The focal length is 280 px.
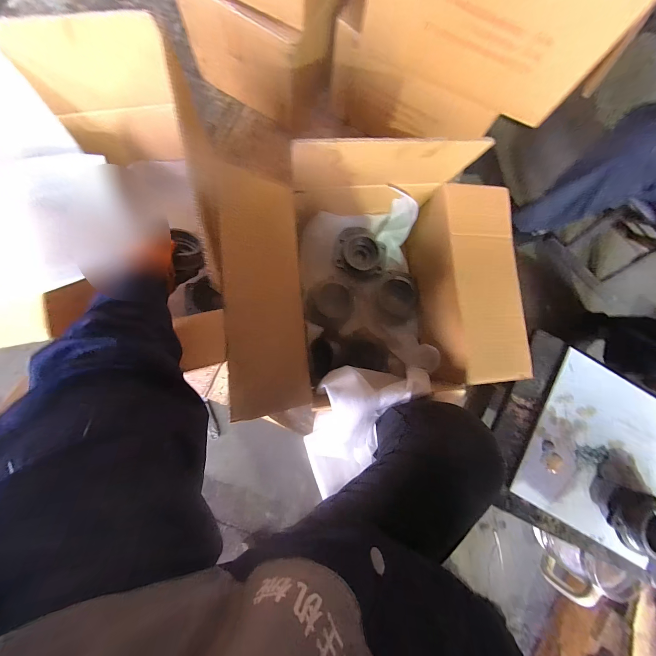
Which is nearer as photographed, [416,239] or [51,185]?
[51,185]

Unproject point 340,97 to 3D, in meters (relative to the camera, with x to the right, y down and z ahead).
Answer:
(0.033, -0.593, 0.720)

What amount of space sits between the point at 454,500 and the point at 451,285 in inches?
13.76

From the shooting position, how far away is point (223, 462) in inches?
28.93

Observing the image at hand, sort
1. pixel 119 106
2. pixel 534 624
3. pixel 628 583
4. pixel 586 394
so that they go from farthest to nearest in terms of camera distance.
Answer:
1. pixel 534 624
2. pixel 628 583
3. pixel 586 394
4. pixel 119 106

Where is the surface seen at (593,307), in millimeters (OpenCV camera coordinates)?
(894, -68, 944)

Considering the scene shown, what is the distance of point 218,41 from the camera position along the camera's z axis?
1.966 feet

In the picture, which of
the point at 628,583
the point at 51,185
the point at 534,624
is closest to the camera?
the point at 51,185

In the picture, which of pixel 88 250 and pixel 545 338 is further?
pixel 545 338

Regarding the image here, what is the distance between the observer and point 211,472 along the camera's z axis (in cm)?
72.7

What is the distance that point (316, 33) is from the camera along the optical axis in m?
0.563

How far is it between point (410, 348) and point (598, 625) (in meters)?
0.867

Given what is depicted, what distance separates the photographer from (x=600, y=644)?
702 mm

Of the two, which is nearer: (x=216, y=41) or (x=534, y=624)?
(x=216, y=41)

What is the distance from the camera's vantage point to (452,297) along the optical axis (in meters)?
0.519

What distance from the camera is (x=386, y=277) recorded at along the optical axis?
2.241ft

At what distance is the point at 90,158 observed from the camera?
438mm

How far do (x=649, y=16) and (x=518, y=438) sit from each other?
2.165ft

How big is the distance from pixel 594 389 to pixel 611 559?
32.1 cm

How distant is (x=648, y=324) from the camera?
2.348ft

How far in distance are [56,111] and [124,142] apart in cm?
11.5

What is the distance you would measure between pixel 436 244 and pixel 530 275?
25.14 inches

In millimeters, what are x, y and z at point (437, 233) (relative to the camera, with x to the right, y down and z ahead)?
(219, -190, 561)
